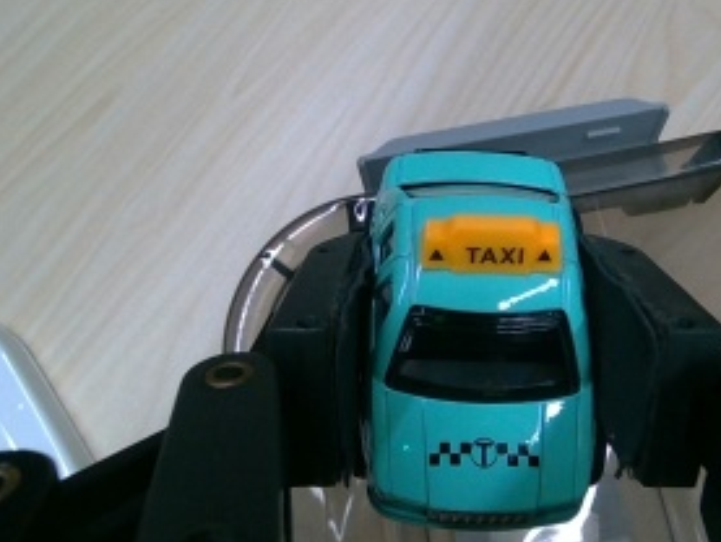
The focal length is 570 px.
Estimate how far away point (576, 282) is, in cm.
9.2
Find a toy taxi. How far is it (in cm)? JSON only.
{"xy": [475, 353], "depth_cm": 8.8}
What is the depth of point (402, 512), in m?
0.086
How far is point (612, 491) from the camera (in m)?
0.238
